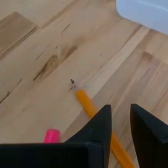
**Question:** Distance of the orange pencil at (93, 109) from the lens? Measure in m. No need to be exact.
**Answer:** ~0.12 m

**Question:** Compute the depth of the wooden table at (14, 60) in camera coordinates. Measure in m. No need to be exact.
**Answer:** ~0.15 m

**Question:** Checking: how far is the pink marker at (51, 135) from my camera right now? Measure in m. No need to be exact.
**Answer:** ~0.11 m

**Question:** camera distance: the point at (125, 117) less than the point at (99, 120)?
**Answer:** no

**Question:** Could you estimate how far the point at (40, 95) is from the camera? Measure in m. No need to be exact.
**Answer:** ~0.13 m

